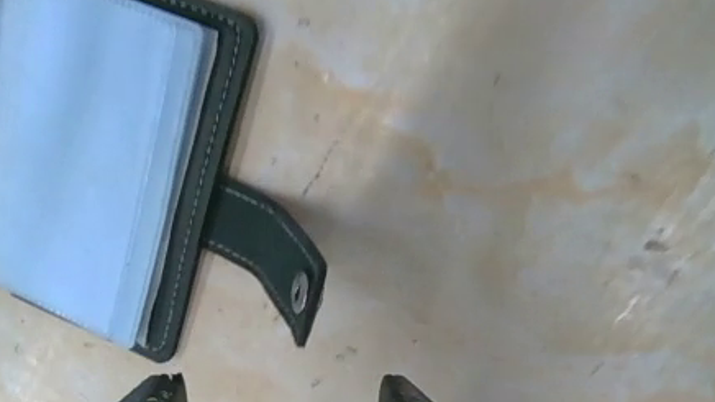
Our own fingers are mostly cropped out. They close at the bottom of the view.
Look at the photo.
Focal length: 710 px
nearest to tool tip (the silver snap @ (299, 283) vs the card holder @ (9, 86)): The silver snap.
